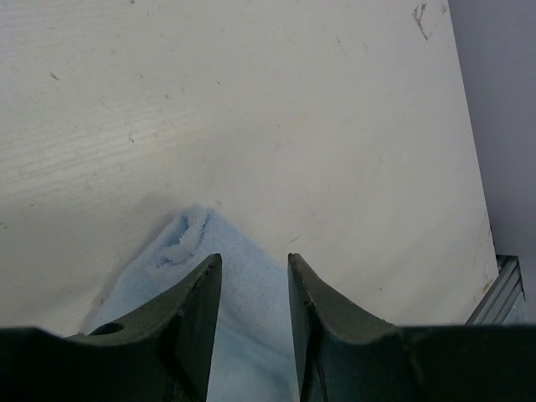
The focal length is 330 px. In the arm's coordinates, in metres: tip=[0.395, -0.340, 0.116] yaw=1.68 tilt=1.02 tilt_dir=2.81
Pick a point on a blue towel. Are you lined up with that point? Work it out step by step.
Blue towel: pixel (254, 368)
Going straight down, the gripper lands at: (180, 242)
Gap right in the picture ≈ 0.065 m
Gap up in the picture ≈ -0.107 m
Picture right, in the arm's axes = (cos(yaw), sin(yaw)) = (cos(1.68), sin(1.68)) = (-0.109, 0.994)
Picture up, in the arm's axes = (-sin(yaw), cos(yaw)) = (-0.994, -0.109)
Move = gap right * picture right + gap up * picture up = 0.065 * (-0.109, 0.994) + (-0.107) * (-0.994, -0.109) = (0.099, 0.076) m
Target = tip + move = (0.395, -0.340) + (0.099, 0.076) = (0.494, -0.264) m
Distance to move = sqrt(0.099^2 + 0.076^2) = 0.125 m
Lined up (within 0.02 m)? 0.125 >= 0.02, so no
